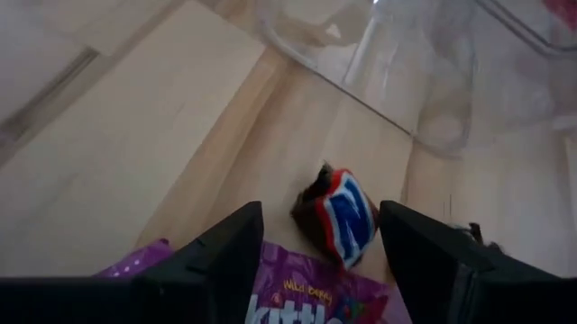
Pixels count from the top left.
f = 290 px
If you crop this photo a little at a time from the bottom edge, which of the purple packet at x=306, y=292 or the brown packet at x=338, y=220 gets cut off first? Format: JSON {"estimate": "the purple packet"}
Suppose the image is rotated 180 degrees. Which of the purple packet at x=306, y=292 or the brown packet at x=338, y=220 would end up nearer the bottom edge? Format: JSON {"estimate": "the brown packet"}
